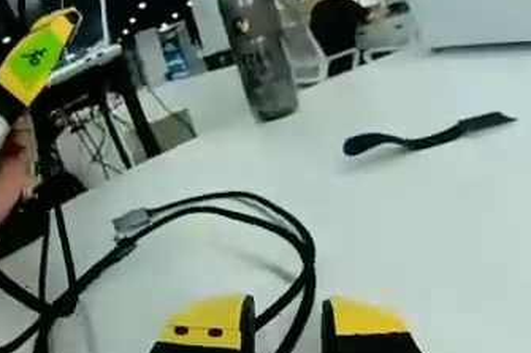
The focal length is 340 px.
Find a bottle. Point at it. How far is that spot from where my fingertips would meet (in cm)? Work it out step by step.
Where the fingertips would meet: pixel (323, 273), depth: about 12.8 cm
Bottle: pixel (249, 8), depth: about 41.2 cm
Forward = object depth - fingertip depth = 41.2 - 12.8 = 28.4 cm
Right of the fingertips: about -7.2 cm
Down from the fingertips: about -22.3 cm
Straight-line distance = sqrt(forward^2 + right^2 + down^2) = sqrt(28.4^2 + (-7.2)^2 + (-22.3)^2) = 36.8 cm
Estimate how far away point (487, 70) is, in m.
0.390
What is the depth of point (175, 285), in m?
0.161
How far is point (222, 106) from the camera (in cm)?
202.6
